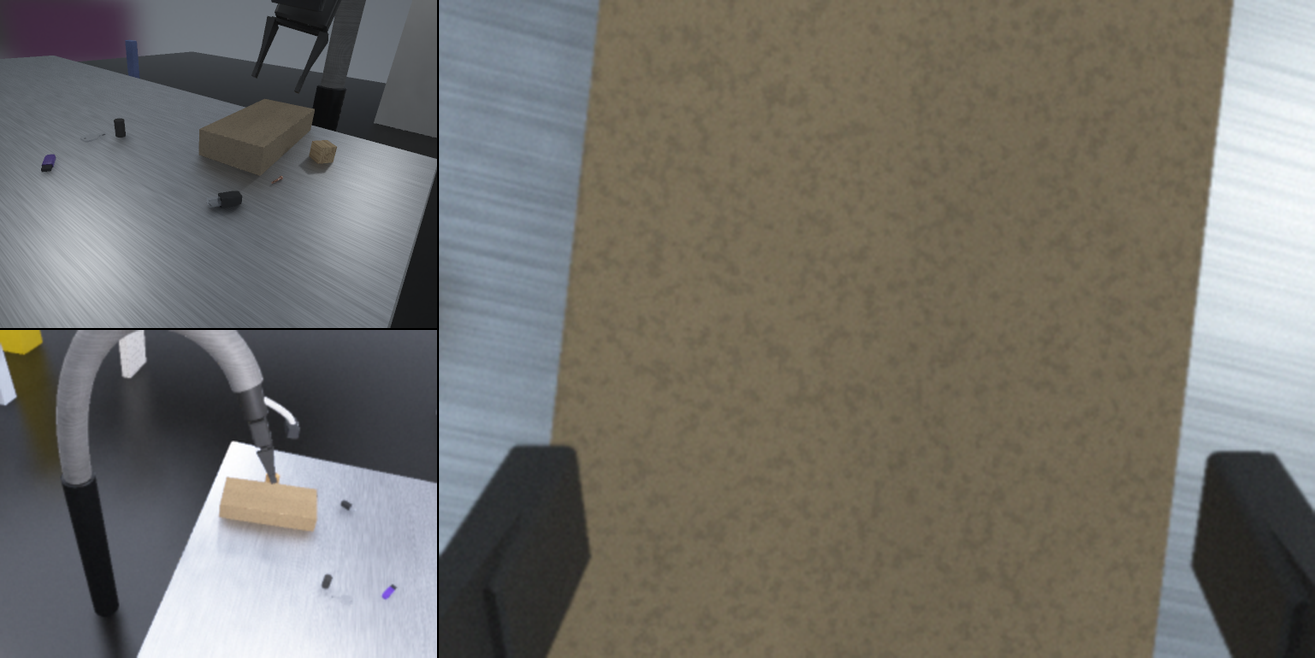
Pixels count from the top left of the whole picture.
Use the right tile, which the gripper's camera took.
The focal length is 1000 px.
Question: Say the depth of the box located at <886, 306>.
Answer: ~18 cm.

Question: Give the depth of the point at <634, 333> relative to the camera.
Answer: ~17 cm.

Question: does the point at <627, 105> sit further than 9 cm away from the lens
Reply YES or NO.
Answer: YES.

Question: Using depth, how far is the point at <695, 112> from the box located at <886, 306>?
Answer: ~5 cm.

